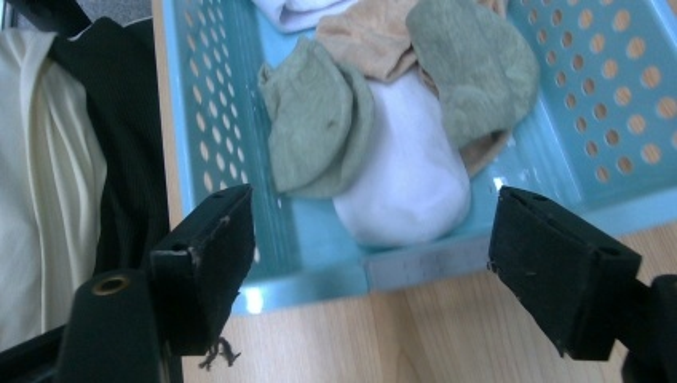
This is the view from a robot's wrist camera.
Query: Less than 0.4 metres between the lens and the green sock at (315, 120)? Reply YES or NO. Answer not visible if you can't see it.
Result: YES
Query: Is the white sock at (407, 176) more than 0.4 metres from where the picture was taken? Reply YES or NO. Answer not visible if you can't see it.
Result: NO
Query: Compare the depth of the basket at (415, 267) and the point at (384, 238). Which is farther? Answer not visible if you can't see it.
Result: the point at (384, 238)
